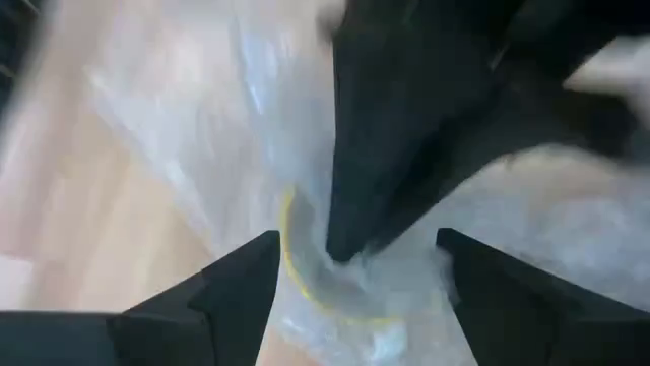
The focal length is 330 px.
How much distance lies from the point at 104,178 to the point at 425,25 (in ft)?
0.686

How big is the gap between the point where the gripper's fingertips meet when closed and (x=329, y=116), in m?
0.152

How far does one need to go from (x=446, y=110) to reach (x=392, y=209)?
0.117ft

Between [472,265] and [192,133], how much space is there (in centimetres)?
19.5

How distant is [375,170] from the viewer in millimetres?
100

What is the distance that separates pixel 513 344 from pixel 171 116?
0.220 metres

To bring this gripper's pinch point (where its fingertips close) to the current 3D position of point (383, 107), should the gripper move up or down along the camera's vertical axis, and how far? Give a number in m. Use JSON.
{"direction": "up", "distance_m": 0.040}

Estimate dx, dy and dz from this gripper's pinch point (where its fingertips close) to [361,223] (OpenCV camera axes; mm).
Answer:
(1, -6, 1)

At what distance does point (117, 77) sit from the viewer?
210 millimetres

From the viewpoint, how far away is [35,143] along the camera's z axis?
0.197 m

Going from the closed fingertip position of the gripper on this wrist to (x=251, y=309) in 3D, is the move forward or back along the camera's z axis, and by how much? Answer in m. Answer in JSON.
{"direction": "back", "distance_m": 0.032}

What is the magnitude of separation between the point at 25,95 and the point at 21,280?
0.110 meters

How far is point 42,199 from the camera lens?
196 mm

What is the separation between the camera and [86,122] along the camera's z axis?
0.204m

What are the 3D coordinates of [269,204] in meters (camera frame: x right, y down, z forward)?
(-0.039, 0.014, 0.232)

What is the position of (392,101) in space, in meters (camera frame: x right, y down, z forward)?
(0.018, -0.023, 0.090)

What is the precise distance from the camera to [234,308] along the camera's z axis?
6.7 centimetres

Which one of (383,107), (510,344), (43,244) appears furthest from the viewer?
(43,244)

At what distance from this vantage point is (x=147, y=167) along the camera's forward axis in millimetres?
212

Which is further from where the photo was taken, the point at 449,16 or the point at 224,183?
the point at 224,183

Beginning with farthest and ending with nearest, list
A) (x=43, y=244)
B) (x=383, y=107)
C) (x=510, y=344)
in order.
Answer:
(x=43, y=244), (x=383, y=107), (x=510, y=344)

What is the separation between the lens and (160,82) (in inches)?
8.53

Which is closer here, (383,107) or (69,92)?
(383,107)

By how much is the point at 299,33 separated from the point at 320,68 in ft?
0.100

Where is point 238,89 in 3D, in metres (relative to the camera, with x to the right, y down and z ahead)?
(-0.061, -0.066, 0.230)

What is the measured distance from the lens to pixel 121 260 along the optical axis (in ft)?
0.676
